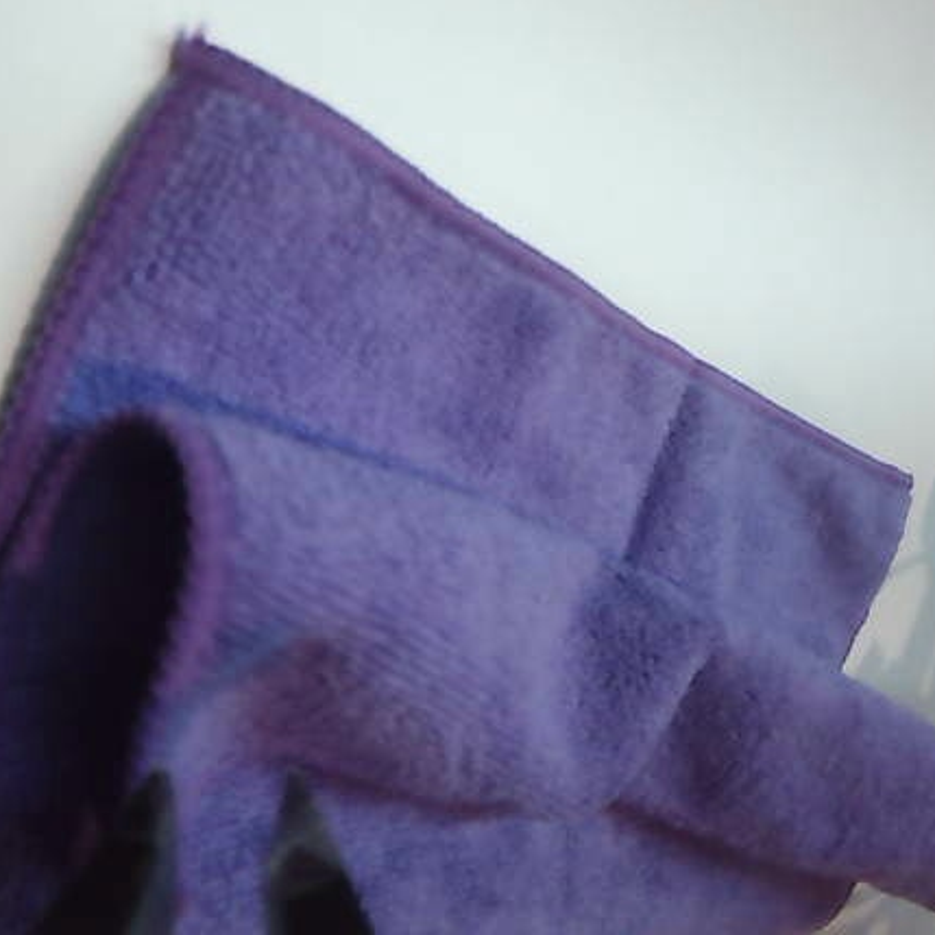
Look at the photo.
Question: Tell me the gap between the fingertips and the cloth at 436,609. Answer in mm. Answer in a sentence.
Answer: The cloth at 436,609 is located 72 millimeters from the end effector's fingertips.

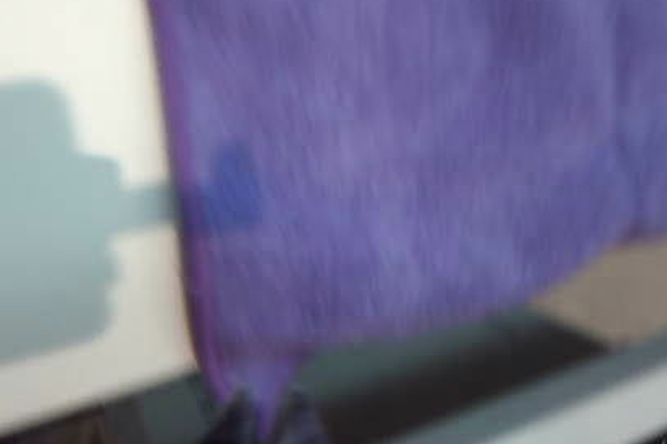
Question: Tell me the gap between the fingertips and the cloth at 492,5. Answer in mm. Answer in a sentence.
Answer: The cloth at 492,5 is located 153 millimeters from the end effector's fingertips.

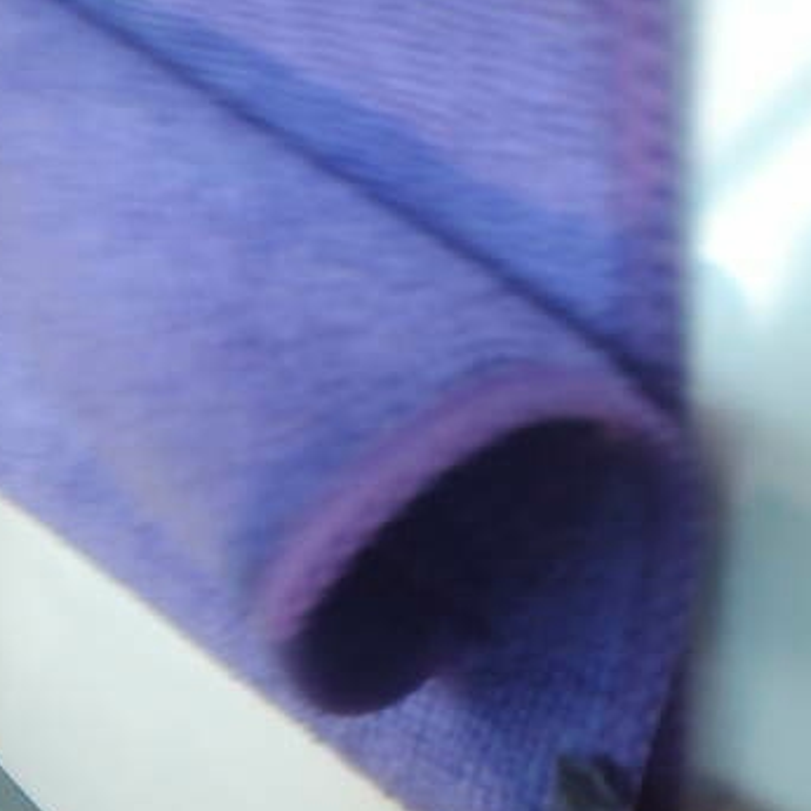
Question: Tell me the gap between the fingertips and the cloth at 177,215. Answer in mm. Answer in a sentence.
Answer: The cloth at 177,215 is located 71 millimeters from the end effector's fingertips.

